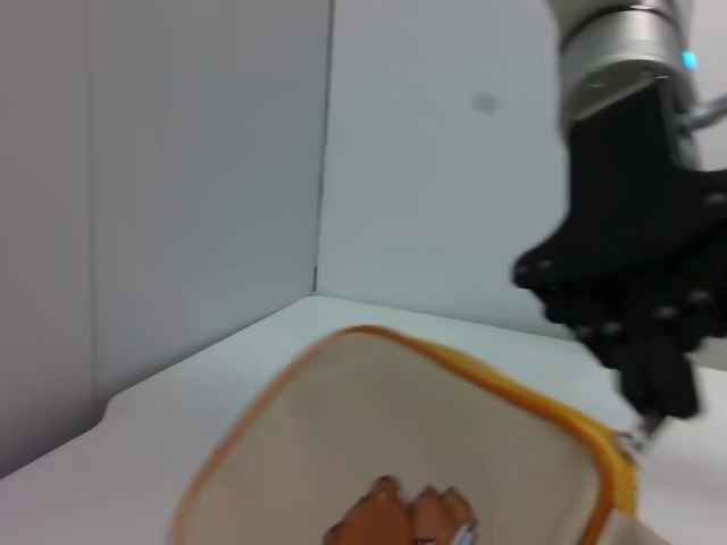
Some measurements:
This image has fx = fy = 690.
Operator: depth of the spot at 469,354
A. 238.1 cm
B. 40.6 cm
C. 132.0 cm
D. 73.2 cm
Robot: D
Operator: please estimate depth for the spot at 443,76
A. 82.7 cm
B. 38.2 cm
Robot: A
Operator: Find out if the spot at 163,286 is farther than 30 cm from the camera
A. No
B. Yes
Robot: B
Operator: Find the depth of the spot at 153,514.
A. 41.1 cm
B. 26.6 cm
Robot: A
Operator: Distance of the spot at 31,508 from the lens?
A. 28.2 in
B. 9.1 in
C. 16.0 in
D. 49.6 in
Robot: C
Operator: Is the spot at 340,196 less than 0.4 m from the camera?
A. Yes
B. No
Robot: B
